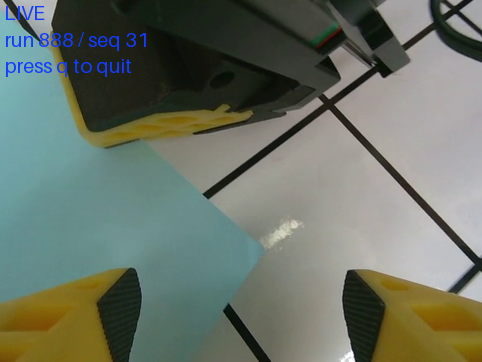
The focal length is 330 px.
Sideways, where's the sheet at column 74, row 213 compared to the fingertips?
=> left 76 millimeters
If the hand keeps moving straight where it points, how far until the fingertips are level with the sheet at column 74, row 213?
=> roughly 54 millimeters
